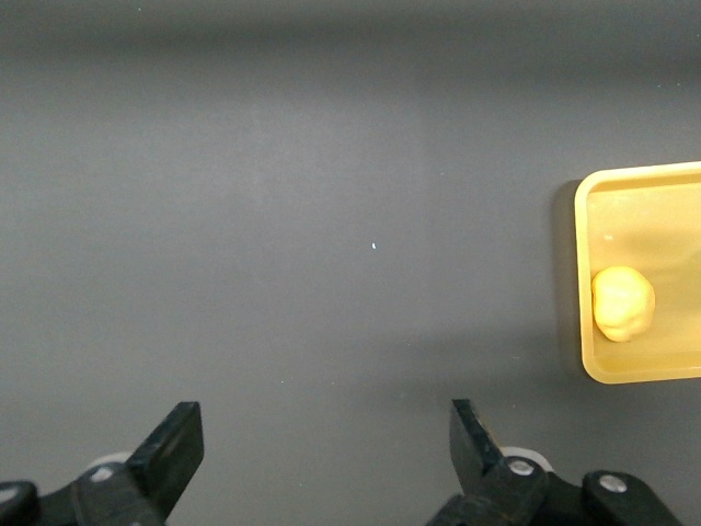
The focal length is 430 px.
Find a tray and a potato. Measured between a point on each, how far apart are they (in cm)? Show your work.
Tray: at (646, 181), depth ≈ 52.1 cm
Potato: at (623, 302), depth ≈ 49.3 cm
Gap in the image plane ≈ 15.6 cm
Depth gap = 52.1 - 49.3 = 2.8 cm
Distance = √(gap in the image plane² + depth gap²) = √(15.6² + 2.8²) = 15.8 cm
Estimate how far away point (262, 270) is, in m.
0.553
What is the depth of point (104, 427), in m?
0.573
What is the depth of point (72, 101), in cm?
54.3
